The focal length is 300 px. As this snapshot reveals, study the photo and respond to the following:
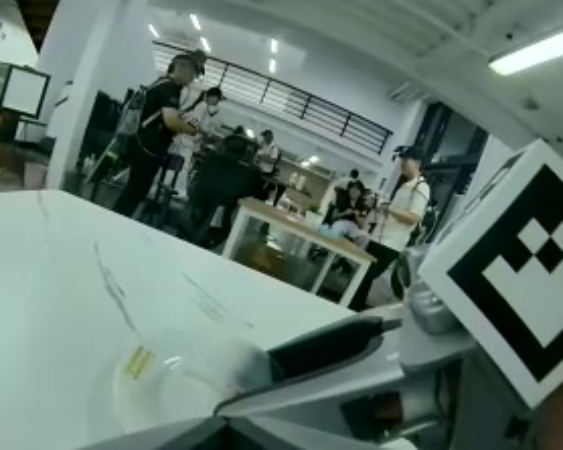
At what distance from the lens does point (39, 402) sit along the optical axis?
109mm

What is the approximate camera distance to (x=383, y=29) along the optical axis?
2.997 metres

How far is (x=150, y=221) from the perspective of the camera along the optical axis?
2.828 meters

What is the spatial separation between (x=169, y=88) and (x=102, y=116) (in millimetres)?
1940

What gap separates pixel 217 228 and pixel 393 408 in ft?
7.071

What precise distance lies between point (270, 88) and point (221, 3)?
6.982 feet

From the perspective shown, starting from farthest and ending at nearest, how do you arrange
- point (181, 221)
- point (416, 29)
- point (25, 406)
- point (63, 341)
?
point (416, 29), point (181, 221), point (63, 341), point (25, 406)

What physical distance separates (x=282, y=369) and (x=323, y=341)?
3.5 centimetres

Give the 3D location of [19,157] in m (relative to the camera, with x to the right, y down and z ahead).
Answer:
(-2.987, -0.900, 2.767)

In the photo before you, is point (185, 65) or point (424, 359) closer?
point (424, 359)

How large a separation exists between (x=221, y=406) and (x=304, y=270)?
332.1cm

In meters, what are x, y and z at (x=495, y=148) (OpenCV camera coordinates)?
(3.261, -1.202, 4.343)

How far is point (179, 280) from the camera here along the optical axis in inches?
13.58

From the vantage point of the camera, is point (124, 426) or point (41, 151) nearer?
point (124, 426)

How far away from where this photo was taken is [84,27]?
316.5 cm

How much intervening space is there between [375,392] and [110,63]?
14.270ft

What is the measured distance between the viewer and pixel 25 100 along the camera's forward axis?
222.8cm

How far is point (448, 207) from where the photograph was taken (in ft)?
17.208

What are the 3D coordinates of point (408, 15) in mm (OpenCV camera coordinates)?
(1231, -1966, 2614)

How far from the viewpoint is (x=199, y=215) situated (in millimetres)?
2127

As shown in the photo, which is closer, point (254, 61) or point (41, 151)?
point (41, 151)

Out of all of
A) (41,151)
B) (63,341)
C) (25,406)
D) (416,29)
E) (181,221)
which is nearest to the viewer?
(25,406)

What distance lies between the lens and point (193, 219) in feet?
6.962
